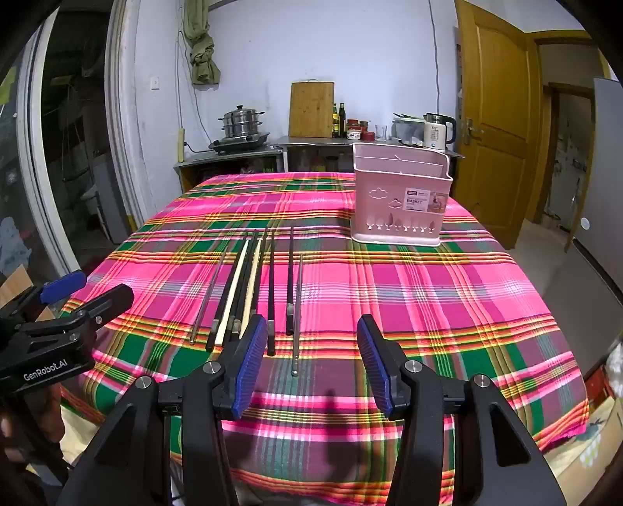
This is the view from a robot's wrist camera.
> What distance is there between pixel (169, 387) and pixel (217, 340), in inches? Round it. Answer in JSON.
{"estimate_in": 6}
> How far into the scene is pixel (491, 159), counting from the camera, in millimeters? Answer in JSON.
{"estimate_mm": 1202}
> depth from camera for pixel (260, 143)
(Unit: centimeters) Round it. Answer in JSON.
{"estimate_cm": 139}
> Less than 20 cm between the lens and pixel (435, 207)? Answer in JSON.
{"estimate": false}
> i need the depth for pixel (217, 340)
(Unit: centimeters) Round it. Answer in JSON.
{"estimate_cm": 21}
